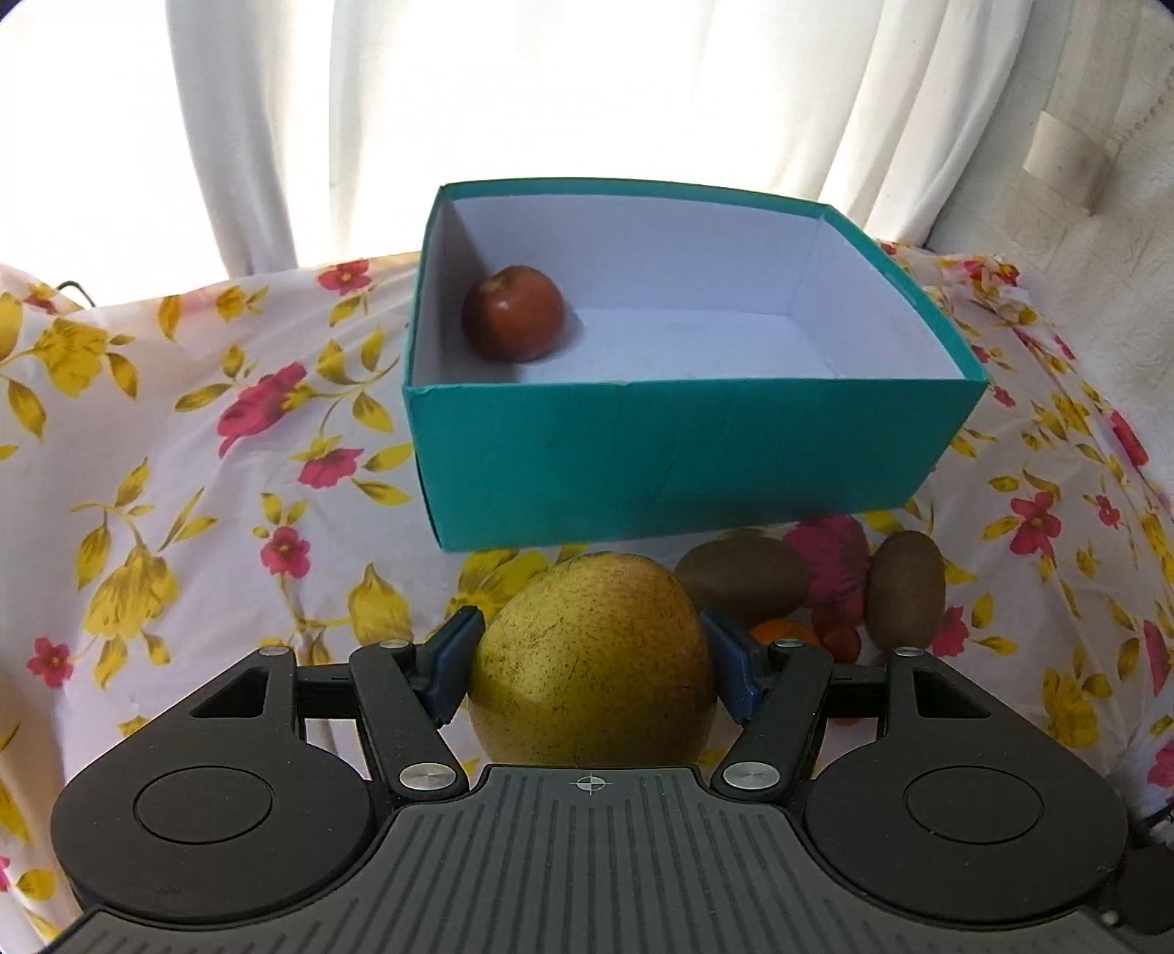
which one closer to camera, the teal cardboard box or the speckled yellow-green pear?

The speckled yellow-green pear is closer.

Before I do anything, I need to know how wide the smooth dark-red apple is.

Looks like 2.7 inches.

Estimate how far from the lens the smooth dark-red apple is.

13.1 inches from the camera.

